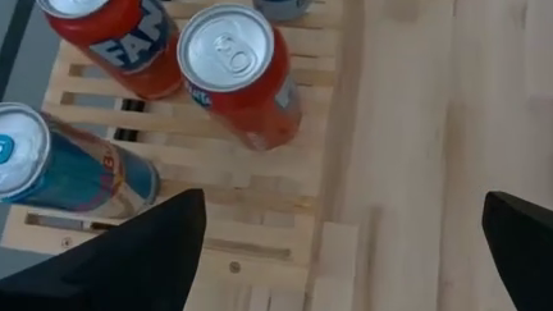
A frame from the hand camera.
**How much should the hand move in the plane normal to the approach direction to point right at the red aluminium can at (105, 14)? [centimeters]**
Left: 13.7cm and up: 4.3cm

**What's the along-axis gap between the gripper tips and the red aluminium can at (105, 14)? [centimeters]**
About 16.0cm

